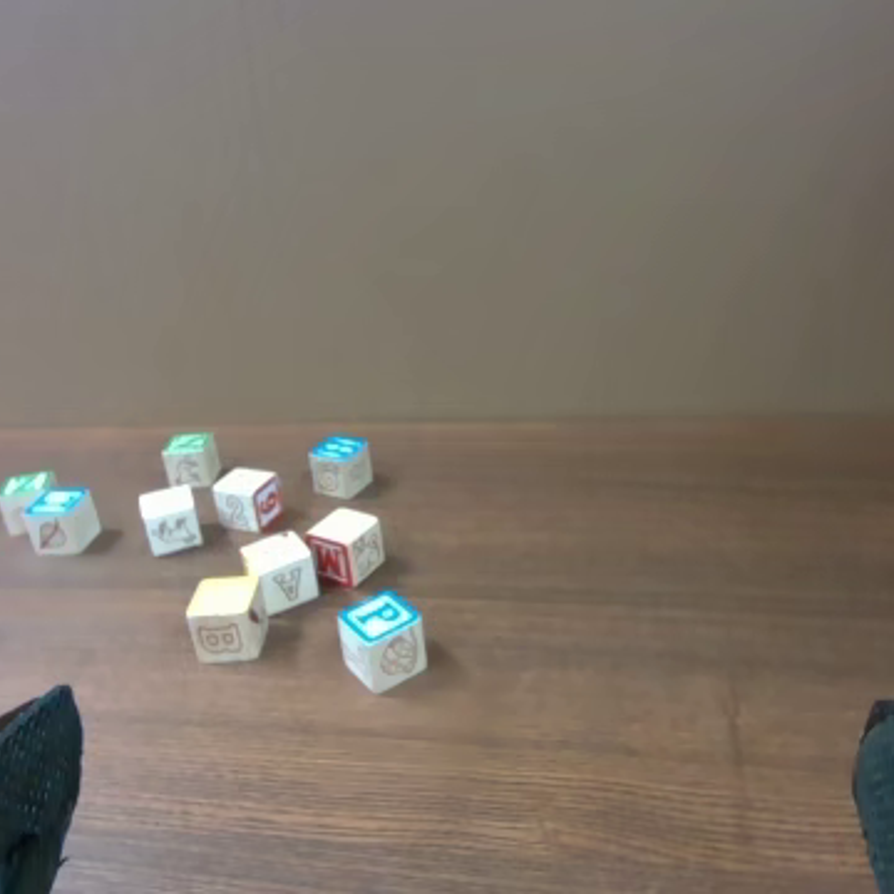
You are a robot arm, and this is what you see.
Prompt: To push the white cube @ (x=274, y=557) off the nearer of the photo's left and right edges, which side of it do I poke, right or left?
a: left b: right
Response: b

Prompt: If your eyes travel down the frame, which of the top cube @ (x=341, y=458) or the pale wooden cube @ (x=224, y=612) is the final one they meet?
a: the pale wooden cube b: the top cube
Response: a

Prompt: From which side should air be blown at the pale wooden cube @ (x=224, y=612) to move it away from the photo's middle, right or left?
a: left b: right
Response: b

